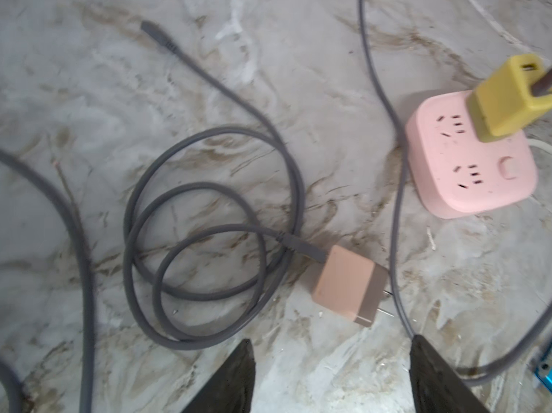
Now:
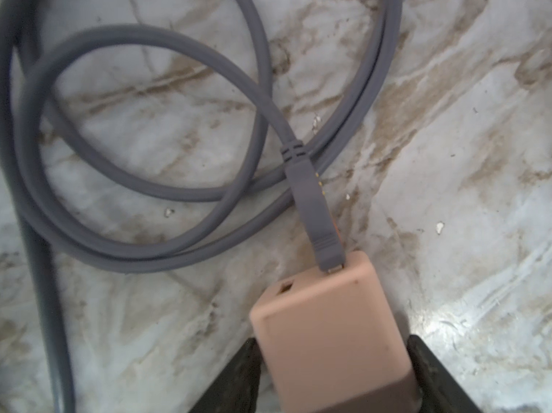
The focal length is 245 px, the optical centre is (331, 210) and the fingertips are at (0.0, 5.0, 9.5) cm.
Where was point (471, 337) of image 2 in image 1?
[339, 375]
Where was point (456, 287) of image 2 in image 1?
[330, 346]
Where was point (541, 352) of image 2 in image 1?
[376, 382]
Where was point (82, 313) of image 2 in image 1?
[107, 379]
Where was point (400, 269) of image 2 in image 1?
[301, 338]
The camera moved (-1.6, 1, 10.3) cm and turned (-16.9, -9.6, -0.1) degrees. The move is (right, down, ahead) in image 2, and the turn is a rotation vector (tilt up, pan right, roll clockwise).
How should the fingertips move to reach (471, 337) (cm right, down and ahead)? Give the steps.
Match in image 1: (339, 375)
Lens distortion: small
Corrected for the turn = (339, 375) rotated by (16.9, 9.6, 0.1) degrees = (377, 287)
Disparity in x = 377 − 471 = -94 px
Pixels from centre = 377 − 331 = 46 px
Depth = (focal length × move right − pixels from centre × move ahead) ÷ disparity = (245 × (-1.6) − 46 × 10.3) ÷ (-94) = (-392 − 473.8) ÷ (-94) = -865.8 ÷ (-94) = 9.2 cm
Right of the camera ≈ 5.3 cm
Down from the camera ≈ 4.4 cm
Offset = (right, down, depth) − fingertips = (5.3, 4.4, 9.2) − (0.0, 5.0, 9.5) = (5.3, -0.6, -0.3) cm
If I closed now, would that point be between the fingertips? no
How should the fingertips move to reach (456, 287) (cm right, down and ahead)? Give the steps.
Match in image 1: (330, 346)
Lens distortion: small
Corrected for the turn = (330, 346) rotated by (16.9, 9.6, 0.1) degrees = (369, 264)
Disparity in x = 369 − 456 = -87 px
Pixels from centre = 369 − 331 = 38 px
Depth = (focal length × move right − pixels from centre × move ahead) ÷ disparity = (245 × (-1.6) − 38 × 10.3) ÷ (-87) = (-392 − 391.4) ÷ (-87) = -783.4 ÷ (-87) = 9.0 cm
Right of the camera ≈ 4.6 cm
Down from the camera ≈ 2.6 cm
Offset = (right, down, depth) − fingertips = (4.6, 2.6, 9.0) − (0.0, 5.0, 9.5) = (4.6, -2.4, -0.5) cm
If I closed now, would that point be between the fingertips? no
